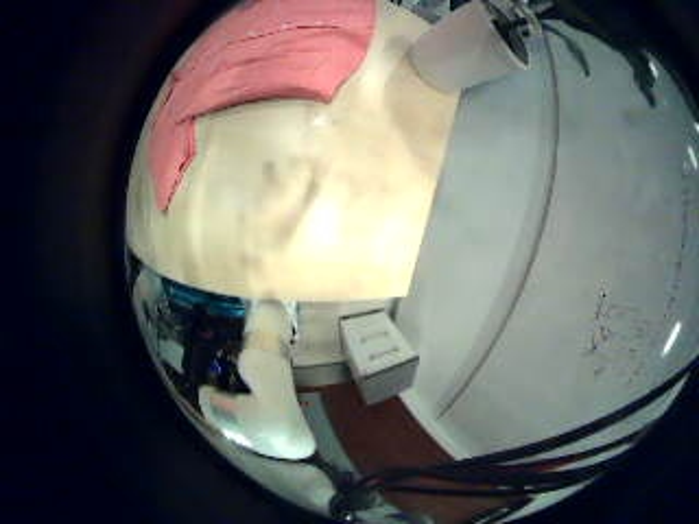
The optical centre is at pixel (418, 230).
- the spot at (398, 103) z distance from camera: 288 mm
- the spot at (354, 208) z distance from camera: 303 mm
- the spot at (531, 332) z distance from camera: 522 mm
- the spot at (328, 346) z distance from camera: 1107 mm
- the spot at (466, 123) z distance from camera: 884 mm
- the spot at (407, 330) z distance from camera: 1165 mm
